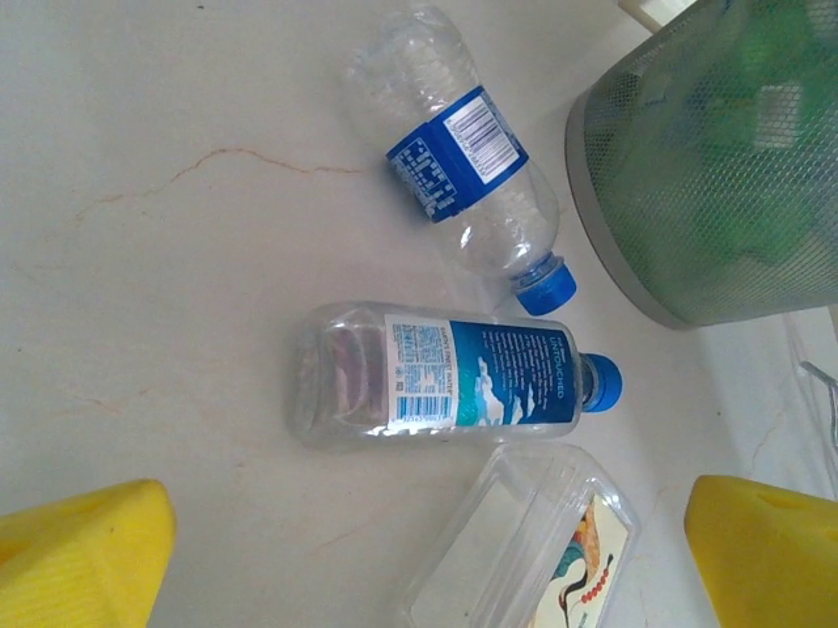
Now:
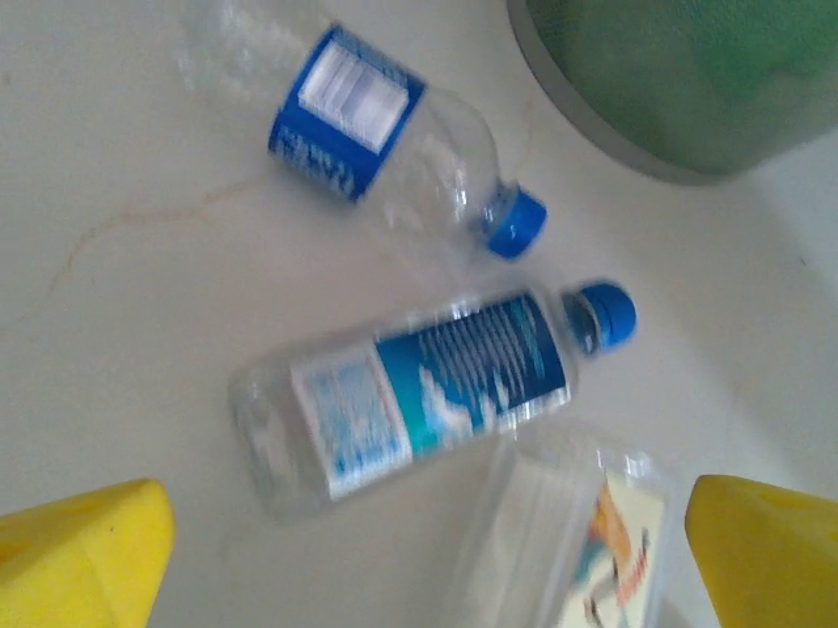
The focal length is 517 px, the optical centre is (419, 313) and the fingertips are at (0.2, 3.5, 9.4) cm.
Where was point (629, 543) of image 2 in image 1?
[598, 558]
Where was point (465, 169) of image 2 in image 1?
[535, 228]
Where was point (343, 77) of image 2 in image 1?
[480, 124]
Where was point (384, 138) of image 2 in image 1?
[493, 177]
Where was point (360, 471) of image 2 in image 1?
[416, 417]
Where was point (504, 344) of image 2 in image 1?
[541, 362]
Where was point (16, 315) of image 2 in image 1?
[139, 187]
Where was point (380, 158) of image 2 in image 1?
[485, 191]
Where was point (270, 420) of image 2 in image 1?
[349, 348]
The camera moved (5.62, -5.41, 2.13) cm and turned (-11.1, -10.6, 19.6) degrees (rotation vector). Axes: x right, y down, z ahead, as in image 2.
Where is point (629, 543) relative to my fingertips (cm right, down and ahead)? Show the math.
Match in image 1: (598, 558)
Lens distortion: small
Without the rotation = (598, 558) rotated by (11.1, 10.6, -19.6) degrees = (758, 372)
Shift in y = 372 − 543 = -171 px
Pixels from centre = 372 − 313 = 59 px
Depth = (focal length × move down − pixels from centre × move ahead) / shift = (517 × (-5.41) − 59 × 2.13) / (-171) = (-2796.97 − 125.67) / (-171) = -2922.64 / (-171) = 17.1 cm
Right of the camera = (x − centre x) × depth / focal length = (629 − 419) × 17.1 / 517 = 6.9 cm
Down from the camera = (y − centre y) × depth / focal length = (543 − 313) × 17.1 / 517 = 7.6 cm
Offset = (right, down, depth) − fingertips = (6.9, 7.6, 17.1) − (0.2, 3.5, 9.4) = (6.7, 4.1, 7.7) cm
Between the fingers? no
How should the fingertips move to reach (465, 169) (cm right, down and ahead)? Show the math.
Match in image 1: (535, 228)
Lens distortion: small
Without the rotation = (535, 228) rotated by (11.1, 10.6, -19.6) degrees = (591, 57)
Shift in x = 591 − 465 = 126 px
Pixels from centre = 591 − 419 = 172 px
Depth = (focal length × move right − pixels from centre × move ahead) / shift = (517 × 5.62 − 172 × 2.13) / 126 = (2905.54 − 366.36) / 126 = 2539.18 / 126 = 20.2 cm
Right of the camera = (x − centre x) × depth / focal length = (465 − 419) × 20.2 / 517 = 1.8 cm
Down from the camera = (y − centre y) × depth / focal length = (169 − 313) × 20.2 / 517 = -5.6 cm
Offset = (right, down, depth) − fingertips = (1.8, -5.6, 20.2) − (0.2, 3.5, 9.4) = (1.6, -9.1, 10.8) cm
Between the fingers? no
